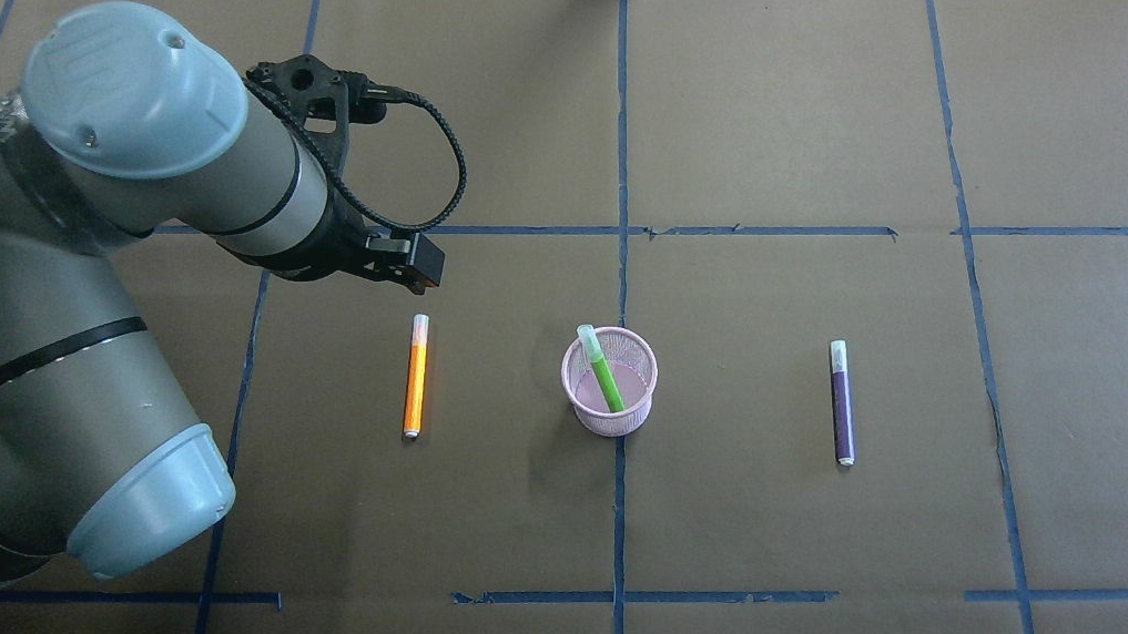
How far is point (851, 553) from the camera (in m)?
0.77
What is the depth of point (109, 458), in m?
0.36
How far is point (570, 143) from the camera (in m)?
0.94
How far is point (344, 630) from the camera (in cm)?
74.1
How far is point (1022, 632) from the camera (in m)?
0.75
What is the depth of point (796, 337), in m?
0.85
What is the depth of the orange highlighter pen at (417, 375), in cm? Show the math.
Edge pixels: (411, 437), (423, 313)
True span ~ 13.7 cm
Span in pixels = sqrt((423 - 411)**2 + (437 - 313)**2) = 125 px
Focal length ~ 780 px
Distance = focal length * true span / span in pixels = 780 * 13.7 / 125 = 85.5 cm
